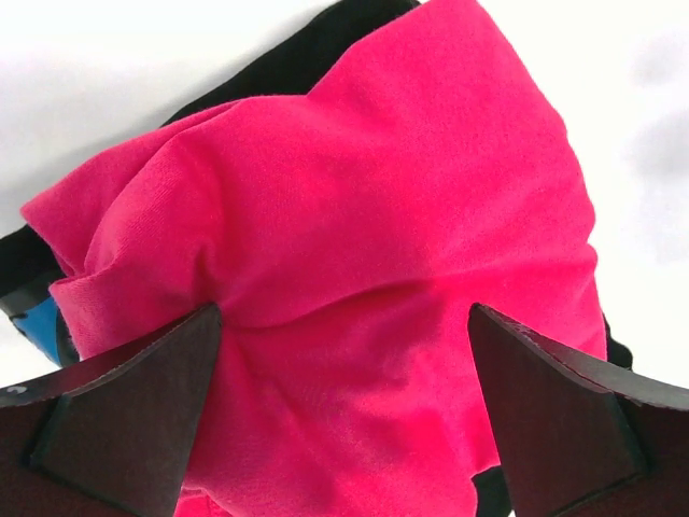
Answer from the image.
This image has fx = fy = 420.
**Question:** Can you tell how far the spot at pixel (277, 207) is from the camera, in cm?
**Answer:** 13.3 centimetres

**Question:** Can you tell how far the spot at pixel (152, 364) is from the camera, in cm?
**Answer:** 9.9 centimetres

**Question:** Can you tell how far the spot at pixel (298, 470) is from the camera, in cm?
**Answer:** 13.5 centimetres

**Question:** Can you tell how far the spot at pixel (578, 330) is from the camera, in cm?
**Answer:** 18.7 centimetres

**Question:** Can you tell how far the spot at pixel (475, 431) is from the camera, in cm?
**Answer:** 16.9 centimetres

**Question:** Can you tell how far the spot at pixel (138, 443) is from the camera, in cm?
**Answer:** 9.2 centimetres

